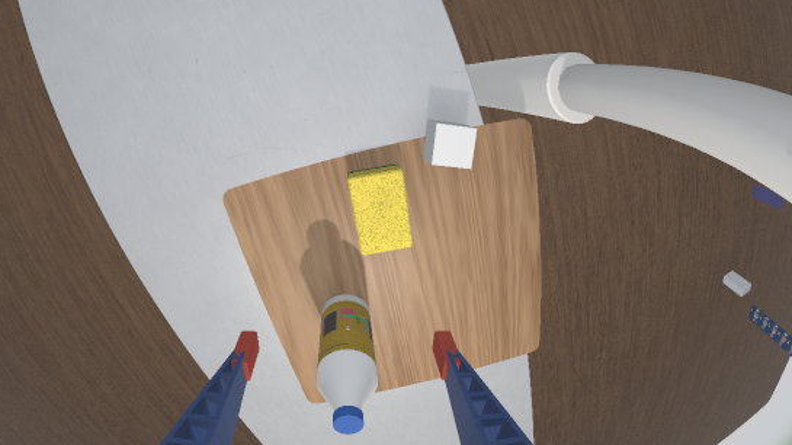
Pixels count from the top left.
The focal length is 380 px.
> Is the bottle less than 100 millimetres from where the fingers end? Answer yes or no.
No.
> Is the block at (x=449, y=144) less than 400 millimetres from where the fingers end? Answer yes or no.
Yes.
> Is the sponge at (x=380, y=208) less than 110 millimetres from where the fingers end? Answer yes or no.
No.
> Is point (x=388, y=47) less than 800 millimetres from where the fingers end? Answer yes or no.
Yes.
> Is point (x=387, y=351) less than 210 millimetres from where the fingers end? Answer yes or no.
No.
